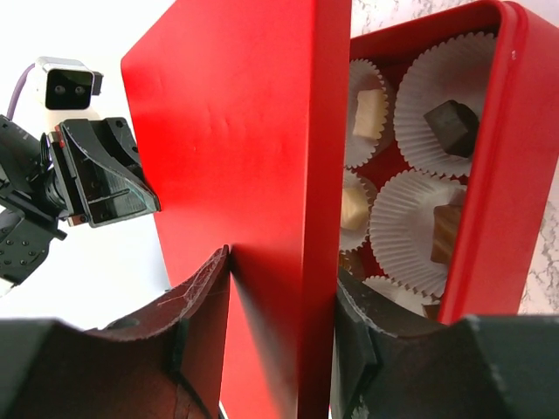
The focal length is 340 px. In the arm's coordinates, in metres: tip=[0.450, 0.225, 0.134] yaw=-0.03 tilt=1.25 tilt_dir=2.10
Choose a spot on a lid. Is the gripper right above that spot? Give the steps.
Lid: at (236, 131)
Where the gripper would land: (426, 250)
Offset right in the image ~ 0.022 m (measured in the arm's xy plane; from this camera angle, the point appears left of the landing spot)
Offset up in the image ~ 0.046 m
Image right, in the arm's axes = (cos(yaw), sin(yaw)) = (cos(-0.03), sin(-0.03)) = (1.000, -0.030)
Image up, in the arm's axes = (-sin(yaw), cos(yaw)) = (0.030, 1.000)
Move = offset right * image right + offset up * image up = 0.022 * (1.000, -0.030) + 0.046 * (0.030, 1.000) = (0.023, 0.045) m
Goal = tip + move = (0.450, 0.225) + (0.023, 0.045) = (0.473, 0.270) m
Distance to move = sqrt(0.023**2 + 0.045**2) = 0.051 m
Lined up (within 0.02 m)? 0.051 >= 0.02, so no
